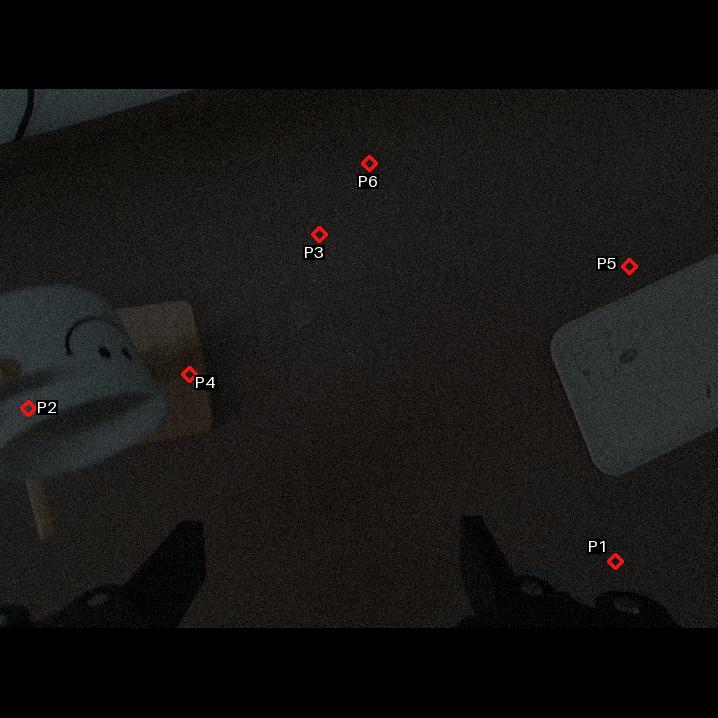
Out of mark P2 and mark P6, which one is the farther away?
mark P6
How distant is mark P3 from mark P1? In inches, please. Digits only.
23.2
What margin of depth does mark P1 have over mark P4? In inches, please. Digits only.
3.1
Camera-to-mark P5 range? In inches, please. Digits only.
22.4
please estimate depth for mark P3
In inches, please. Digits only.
20.8
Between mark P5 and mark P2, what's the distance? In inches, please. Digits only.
25.8
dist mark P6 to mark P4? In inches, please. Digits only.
13.2
